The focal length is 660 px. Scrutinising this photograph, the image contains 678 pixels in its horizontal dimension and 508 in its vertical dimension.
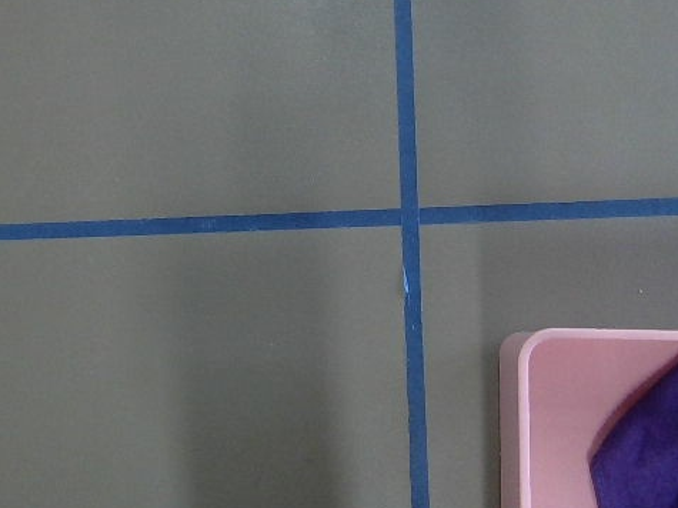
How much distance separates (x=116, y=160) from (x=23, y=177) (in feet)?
0.20

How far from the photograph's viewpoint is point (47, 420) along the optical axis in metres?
0.40

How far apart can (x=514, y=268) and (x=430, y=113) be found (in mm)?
103

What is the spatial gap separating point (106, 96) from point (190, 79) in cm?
5.4

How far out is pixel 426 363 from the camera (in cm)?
38.6

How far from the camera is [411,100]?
1.281 ft

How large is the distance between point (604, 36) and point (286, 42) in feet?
0.61

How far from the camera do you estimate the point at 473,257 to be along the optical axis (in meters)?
0.39

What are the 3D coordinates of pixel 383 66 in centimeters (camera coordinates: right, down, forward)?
(2.6, -11.2, 39.2)

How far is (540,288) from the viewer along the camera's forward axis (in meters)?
0.38

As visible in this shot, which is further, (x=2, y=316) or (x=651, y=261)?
(x=2, y=316)

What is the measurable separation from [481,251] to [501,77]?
0.10 metres

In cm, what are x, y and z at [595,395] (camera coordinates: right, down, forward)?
(14.3, 7.9, 37.5)

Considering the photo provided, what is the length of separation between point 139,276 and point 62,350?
66 millimetres

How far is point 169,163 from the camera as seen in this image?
1.310 ft

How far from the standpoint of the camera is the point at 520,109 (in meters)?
0.39

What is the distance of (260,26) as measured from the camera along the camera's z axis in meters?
0.40

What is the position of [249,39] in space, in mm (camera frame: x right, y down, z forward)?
(-55, -132, 398)

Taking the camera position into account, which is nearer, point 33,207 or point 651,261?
point 651,261

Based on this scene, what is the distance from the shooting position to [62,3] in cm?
40.7
